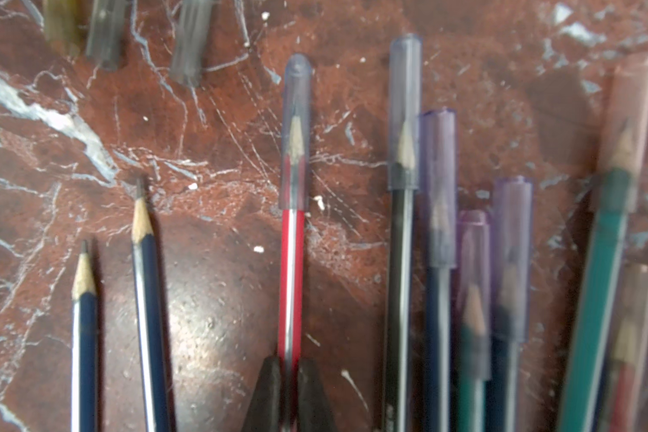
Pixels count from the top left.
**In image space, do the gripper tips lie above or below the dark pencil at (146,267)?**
below

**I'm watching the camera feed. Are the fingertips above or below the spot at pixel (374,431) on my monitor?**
above

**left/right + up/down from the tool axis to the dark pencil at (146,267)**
left: 1.9 in; up: 1.1 in

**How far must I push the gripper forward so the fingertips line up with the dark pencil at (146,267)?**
0.6 in

